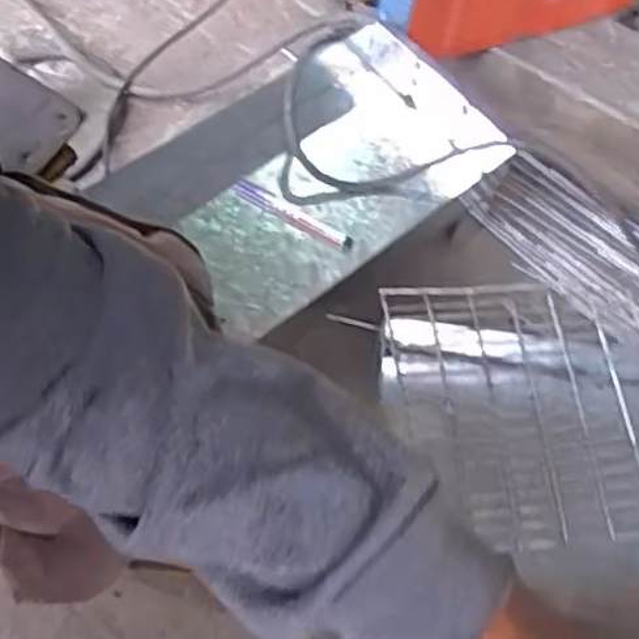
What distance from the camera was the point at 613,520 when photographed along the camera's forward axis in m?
0.62

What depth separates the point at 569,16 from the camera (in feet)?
2.85

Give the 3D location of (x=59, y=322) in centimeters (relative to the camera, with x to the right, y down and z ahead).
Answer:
(-8.3, -0.1, 25.5)

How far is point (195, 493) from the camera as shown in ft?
0.77

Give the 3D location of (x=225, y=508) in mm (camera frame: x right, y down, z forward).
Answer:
(-26, 53, 232)

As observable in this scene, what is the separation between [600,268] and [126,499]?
769mm

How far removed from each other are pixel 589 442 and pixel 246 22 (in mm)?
694

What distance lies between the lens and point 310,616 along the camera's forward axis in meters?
0.23

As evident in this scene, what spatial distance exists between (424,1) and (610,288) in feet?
1.31

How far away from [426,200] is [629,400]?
0.935ft

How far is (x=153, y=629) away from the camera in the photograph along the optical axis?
727mm

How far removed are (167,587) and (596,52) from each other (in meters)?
0.76

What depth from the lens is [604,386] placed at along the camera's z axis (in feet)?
2.16

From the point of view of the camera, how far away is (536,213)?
91.3 centimetres

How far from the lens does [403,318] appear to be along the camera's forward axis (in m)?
0.67

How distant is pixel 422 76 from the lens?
81.9 centimetres

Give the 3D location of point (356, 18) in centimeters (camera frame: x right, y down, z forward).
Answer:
(4.3, -34.4, 84.5)
